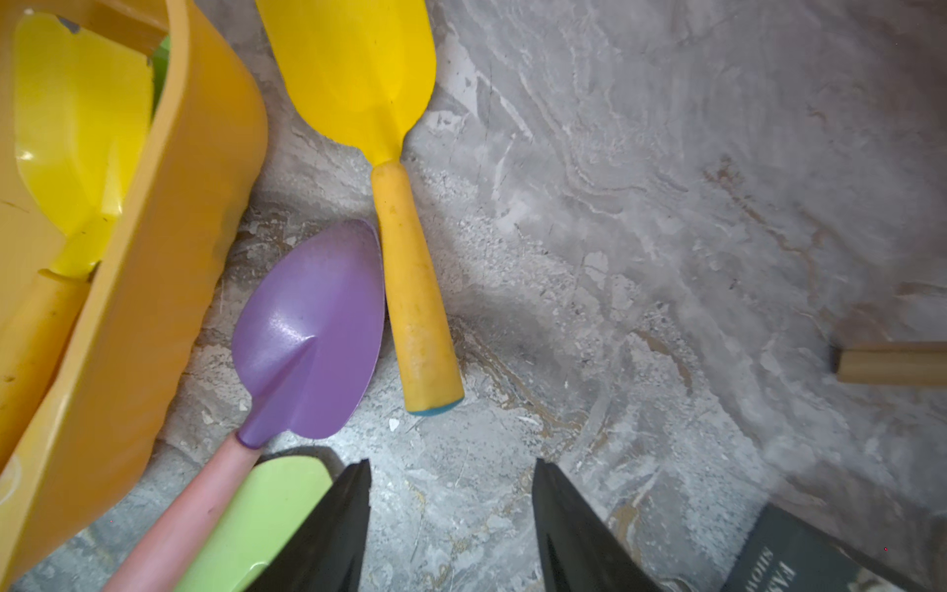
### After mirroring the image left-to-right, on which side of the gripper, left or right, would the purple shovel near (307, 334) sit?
right

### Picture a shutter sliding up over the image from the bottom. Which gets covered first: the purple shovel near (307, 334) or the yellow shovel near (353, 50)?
the purple shovel

